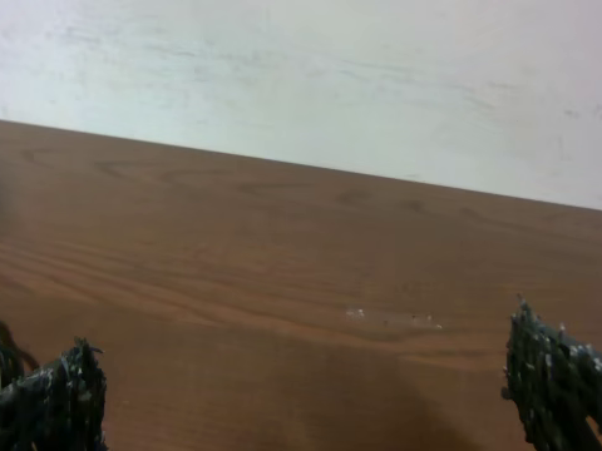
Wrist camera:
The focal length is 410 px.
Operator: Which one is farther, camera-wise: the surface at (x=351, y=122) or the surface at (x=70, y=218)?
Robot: The surface at (x=351, y=122).
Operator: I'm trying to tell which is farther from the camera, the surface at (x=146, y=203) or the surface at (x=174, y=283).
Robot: The surface at (x=146, y=203).
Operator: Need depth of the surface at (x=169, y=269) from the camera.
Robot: 37.8 cm.
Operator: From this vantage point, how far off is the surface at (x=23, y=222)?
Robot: 41.4 cm.
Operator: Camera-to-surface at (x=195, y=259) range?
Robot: 39.5 cm.
